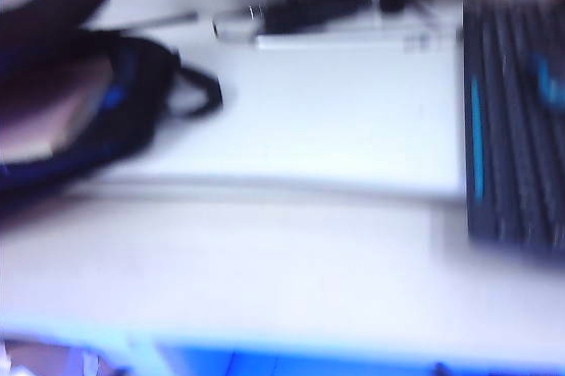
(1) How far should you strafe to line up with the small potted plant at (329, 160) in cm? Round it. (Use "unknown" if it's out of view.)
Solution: unknown
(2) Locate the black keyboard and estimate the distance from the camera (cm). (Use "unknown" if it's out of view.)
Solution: (548, 132), 42 cm
